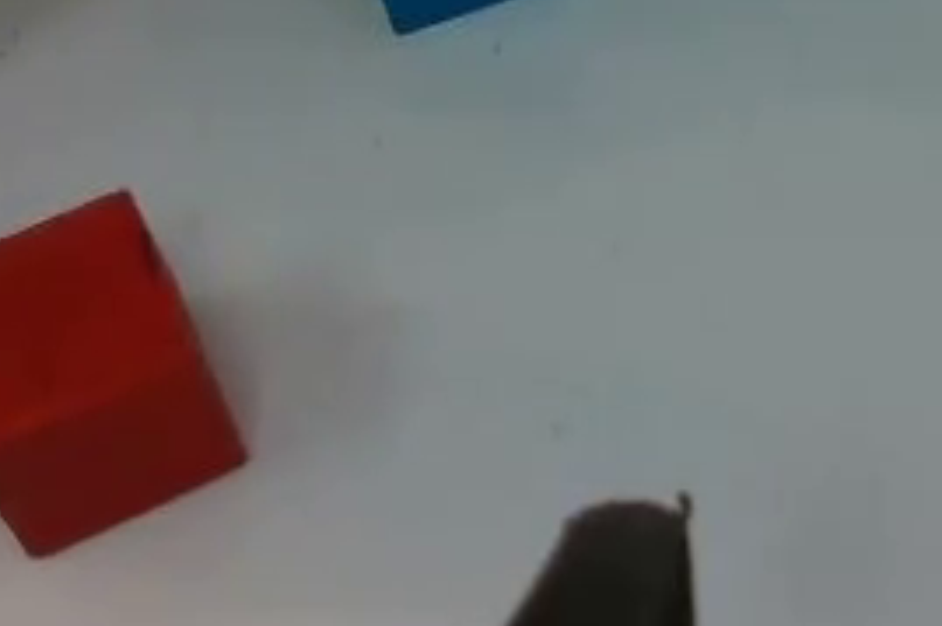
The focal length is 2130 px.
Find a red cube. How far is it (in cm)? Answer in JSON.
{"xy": [89, 414], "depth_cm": 43.5}
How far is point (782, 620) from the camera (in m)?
0.447
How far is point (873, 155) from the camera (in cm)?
52.0
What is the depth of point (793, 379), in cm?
48.3
